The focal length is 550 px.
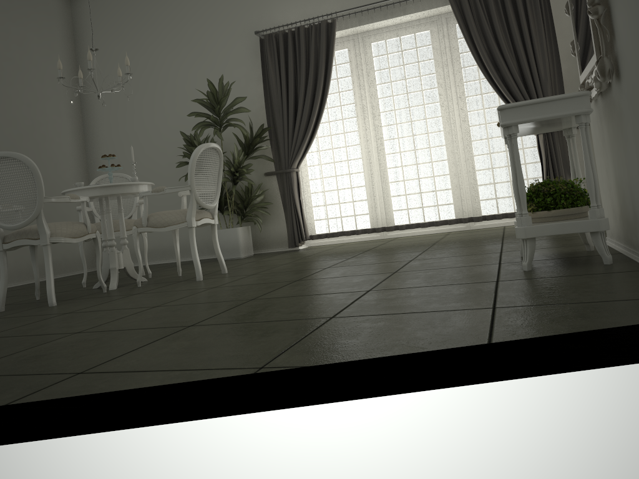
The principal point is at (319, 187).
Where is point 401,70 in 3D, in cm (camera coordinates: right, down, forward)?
(92, -131, 617)

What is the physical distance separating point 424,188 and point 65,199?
12.1 feet

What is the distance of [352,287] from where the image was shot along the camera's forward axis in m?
2.81

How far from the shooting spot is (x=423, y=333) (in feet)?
5.37

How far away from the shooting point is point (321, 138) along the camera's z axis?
652cm

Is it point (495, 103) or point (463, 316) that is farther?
point (495, 103)

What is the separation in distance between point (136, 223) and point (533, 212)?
9.65 ft

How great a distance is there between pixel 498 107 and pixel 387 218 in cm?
361

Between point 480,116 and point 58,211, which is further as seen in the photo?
point 58,211

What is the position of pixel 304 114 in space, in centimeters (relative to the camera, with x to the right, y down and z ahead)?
(-18, -84, 632)

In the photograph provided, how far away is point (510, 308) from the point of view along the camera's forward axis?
6.04ft

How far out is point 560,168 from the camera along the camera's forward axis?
5.48 meters

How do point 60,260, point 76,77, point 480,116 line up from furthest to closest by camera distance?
point 76,77 > point 60,260 > point 480,116

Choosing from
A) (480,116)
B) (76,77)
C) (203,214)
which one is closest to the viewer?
(203,214)

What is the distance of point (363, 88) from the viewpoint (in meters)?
6.31

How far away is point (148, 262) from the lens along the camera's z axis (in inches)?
289

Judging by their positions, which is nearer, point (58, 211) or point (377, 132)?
point (377, 132)

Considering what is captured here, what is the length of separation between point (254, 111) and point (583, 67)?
176 inches

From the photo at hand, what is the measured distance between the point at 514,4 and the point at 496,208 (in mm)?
2132

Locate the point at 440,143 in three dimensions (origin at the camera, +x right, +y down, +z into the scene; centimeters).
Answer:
(132, -48, 600)

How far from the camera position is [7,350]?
2234 millimetres

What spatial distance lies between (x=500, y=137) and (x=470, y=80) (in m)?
0.70

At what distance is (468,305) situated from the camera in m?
1.97
